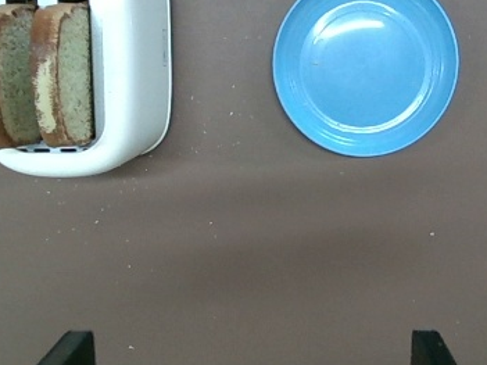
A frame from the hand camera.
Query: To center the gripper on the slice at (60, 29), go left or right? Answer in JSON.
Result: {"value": "left"}
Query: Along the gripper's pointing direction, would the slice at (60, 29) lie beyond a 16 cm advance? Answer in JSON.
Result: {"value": true}
